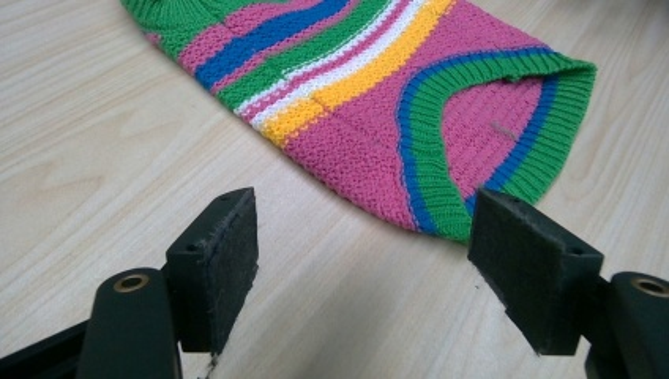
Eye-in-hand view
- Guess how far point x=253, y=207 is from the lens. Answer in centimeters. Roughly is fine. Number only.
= 9
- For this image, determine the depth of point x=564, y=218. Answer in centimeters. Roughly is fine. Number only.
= 16
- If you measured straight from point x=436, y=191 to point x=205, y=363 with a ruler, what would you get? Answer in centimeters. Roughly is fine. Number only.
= 11
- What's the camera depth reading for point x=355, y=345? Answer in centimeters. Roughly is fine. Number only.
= 12
